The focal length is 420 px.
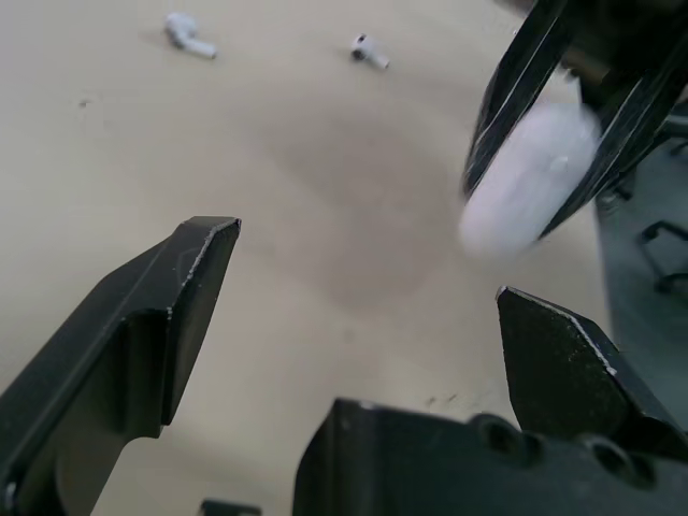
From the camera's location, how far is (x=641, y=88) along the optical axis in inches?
4.36

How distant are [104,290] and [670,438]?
8.6 centimetres

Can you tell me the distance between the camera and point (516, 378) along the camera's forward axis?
0.303 ft

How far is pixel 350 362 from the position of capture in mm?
140

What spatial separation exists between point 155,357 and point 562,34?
0.132 m

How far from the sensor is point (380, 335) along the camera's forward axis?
149 millimetres

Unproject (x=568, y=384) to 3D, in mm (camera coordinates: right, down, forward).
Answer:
(41, 23, 76)

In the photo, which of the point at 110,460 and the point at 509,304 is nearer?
the point at 110,460

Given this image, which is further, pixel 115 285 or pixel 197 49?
pixel 197 49

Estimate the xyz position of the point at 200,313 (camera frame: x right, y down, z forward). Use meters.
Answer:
(-0.026, 0.010, 0.075)

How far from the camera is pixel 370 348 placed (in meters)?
0.145

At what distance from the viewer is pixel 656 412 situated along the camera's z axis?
63mm

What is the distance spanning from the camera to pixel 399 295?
16.0 centimetres

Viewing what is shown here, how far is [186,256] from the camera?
0.070 meters

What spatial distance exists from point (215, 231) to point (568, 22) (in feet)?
0.374

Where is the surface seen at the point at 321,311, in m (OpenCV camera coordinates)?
(-0.008, 0.019, 0.149)

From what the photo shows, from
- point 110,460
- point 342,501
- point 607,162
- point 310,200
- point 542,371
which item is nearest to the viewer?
point 342,501

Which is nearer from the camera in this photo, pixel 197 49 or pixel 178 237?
pixel 178 237

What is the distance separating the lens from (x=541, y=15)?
0.121 metres

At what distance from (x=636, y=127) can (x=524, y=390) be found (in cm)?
7.8

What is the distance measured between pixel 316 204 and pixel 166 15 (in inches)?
6.24

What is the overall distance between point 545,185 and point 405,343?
2.76 inches

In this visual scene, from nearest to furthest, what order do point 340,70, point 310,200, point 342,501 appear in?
1. point 342,501
2. point 310,200
3. point 340,70
